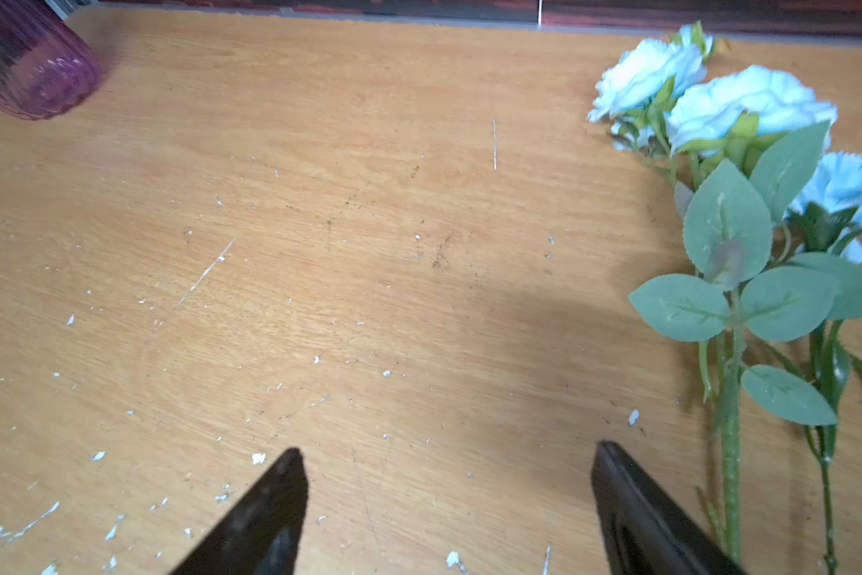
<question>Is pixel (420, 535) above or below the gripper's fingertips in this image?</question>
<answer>below</answer>
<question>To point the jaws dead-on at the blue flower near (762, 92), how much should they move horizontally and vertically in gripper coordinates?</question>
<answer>18.1 centimetres to the right, then 6.3 centimetres up</answer>
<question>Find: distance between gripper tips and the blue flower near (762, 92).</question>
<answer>25.8 centimetres</answer>
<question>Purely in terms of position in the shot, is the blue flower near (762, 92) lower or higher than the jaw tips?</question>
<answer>higher</answer>
